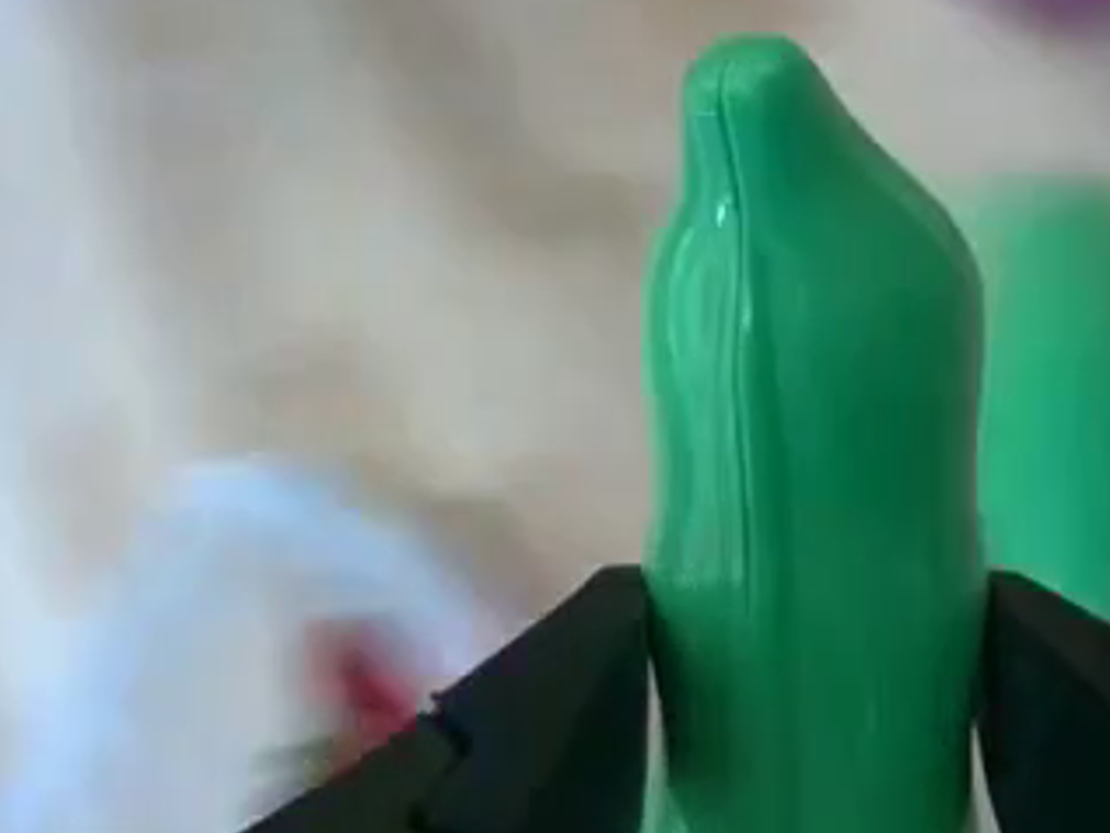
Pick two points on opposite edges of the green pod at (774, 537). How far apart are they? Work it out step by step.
True size ≈ 2.8 cm
Edge pixels: (649, 537), (978, 537)
Apparent size = 978 − 649 = 329 px
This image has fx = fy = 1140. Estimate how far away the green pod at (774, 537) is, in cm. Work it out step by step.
Distance = focal length × true size ÷ apparent size = 1140 × 2.8 ÷ 329 = 9.7 cm
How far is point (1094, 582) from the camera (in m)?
0.214
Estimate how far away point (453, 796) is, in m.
0.063
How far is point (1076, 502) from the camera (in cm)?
21.5
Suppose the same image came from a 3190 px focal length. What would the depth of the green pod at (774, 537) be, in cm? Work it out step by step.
Distance = focal length × true size ÷ apparent size = 3190 × 2.8 ÷ 329 = 27.1 cm
